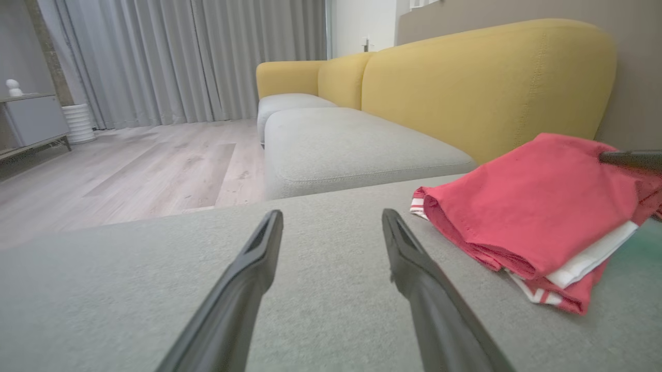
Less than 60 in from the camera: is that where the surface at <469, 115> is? Yes
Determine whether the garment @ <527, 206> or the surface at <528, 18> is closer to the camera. The garment @ <527, 206>
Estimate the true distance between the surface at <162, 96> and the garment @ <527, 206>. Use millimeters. About 3767 mm
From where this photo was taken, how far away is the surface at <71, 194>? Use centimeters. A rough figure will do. About 130 cm
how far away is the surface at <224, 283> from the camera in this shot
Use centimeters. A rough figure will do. About 7 cm
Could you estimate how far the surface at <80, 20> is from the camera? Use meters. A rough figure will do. About 2.53 m
